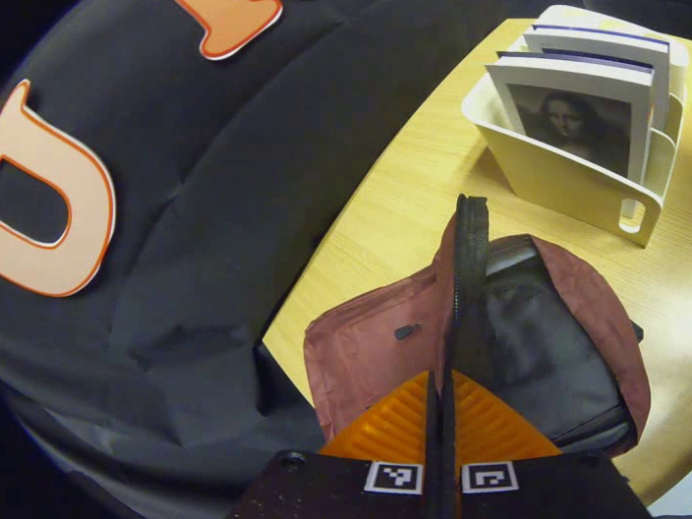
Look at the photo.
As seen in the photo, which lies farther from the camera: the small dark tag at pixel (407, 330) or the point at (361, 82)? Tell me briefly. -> The point at (361, 82) is further.
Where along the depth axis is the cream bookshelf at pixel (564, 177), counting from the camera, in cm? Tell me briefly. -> Approximately 26.0 cm.
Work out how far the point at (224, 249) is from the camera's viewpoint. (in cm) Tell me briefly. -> Somewhere near 47.3 cm.
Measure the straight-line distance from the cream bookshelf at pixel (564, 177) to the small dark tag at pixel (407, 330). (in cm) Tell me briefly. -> Roughly 26.4 cm.
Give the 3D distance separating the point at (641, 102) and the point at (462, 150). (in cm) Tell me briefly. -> 37.6 cm
